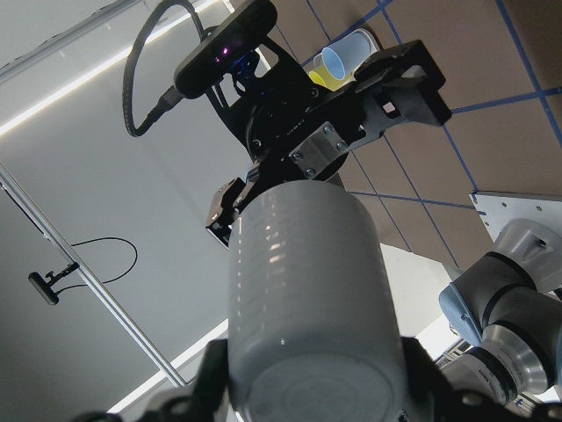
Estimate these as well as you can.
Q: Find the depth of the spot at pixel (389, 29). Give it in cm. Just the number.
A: 79.3
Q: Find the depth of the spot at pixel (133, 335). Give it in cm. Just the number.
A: 145.2
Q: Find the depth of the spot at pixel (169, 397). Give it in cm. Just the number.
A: 11.2
